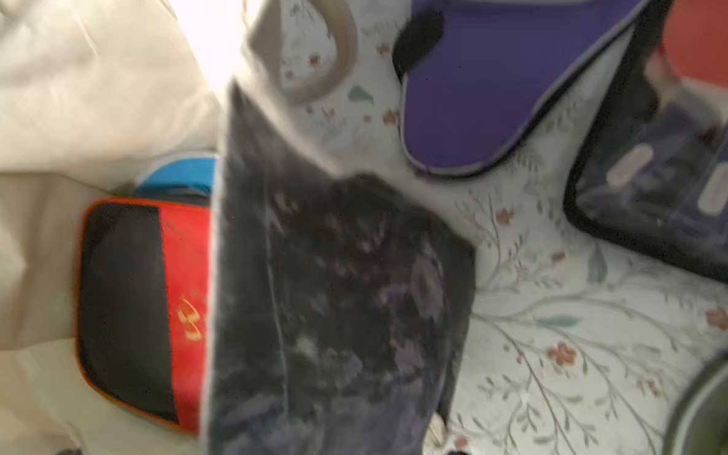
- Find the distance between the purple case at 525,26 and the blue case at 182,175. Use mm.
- Around 319 millimetres.
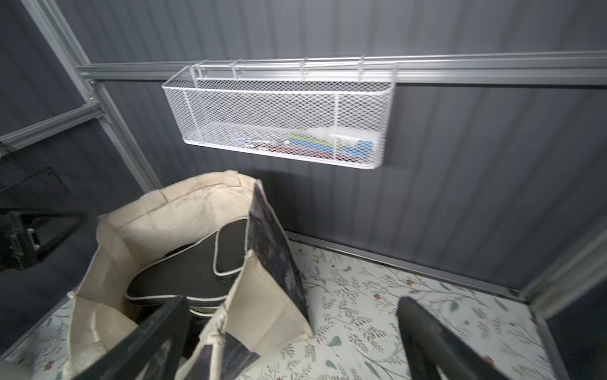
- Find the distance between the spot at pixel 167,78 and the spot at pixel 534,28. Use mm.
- Around 653 millimetres.
